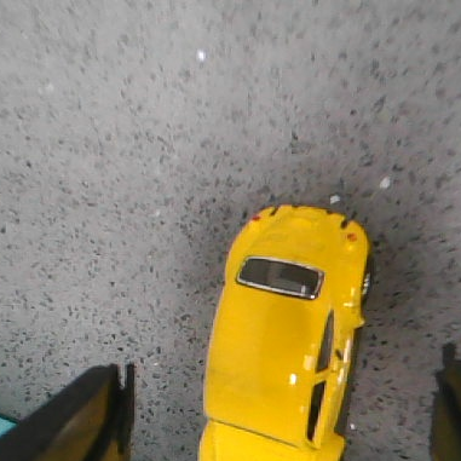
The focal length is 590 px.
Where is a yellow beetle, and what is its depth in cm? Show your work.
Position in the image: (298, 277)
Opposite edges: (209, 351), (347, 373)
Size in pixels = sqrt((347 - 209)^2 + (373 - 351)^2) = 140 px
Actual size: about 4.2 cm
Distance = focal length * actual size / size in pixels = 590 * 4.2 / 140 = 17.7 cm
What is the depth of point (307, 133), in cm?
20.4
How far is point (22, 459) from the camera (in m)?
0.08
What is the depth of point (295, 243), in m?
0.18
